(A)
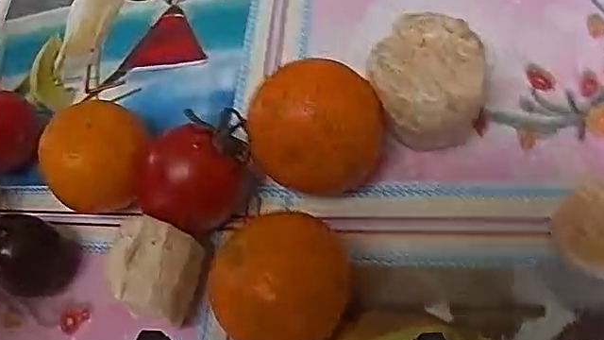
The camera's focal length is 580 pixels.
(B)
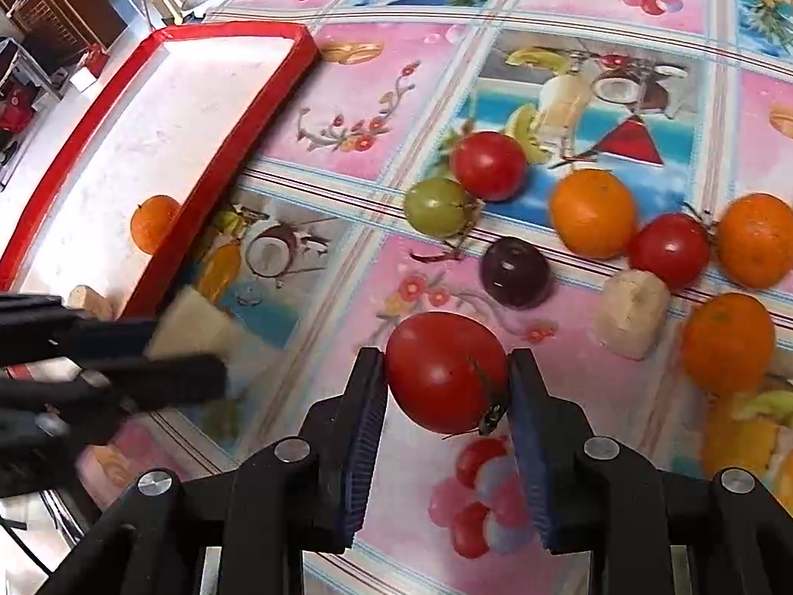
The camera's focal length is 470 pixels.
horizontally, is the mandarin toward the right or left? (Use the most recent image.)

Right.

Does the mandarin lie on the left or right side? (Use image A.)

Left.

